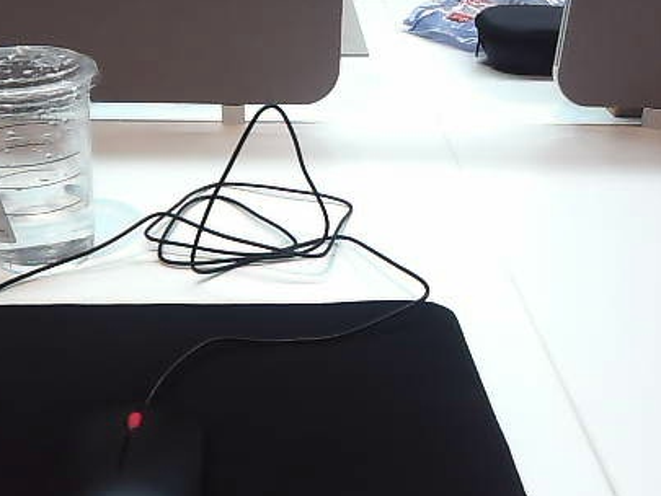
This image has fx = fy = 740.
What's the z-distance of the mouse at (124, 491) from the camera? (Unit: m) 0.261 m
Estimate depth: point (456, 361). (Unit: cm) 38.7 cm
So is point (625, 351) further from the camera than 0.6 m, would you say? no
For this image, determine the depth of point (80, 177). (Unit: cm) 44.6 cm
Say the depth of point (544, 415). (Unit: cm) 35.6 cm
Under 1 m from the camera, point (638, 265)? yes
